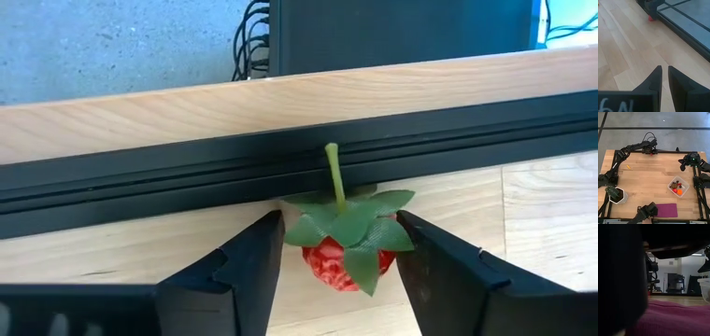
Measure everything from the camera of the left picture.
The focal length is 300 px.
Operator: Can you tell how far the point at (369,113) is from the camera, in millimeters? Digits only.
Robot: 108
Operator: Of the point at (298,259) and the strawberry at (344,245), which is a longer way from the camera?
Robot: point at (298,259)
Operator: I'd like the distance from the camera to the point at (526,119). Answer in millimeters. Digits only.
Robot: 103
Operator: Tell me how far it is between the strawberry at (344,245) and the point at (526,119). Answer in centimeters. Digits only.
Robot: 8
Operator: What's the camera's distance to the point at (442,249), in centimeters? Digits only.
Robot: 7
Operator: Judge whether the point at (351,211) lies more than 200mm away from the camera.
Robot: No
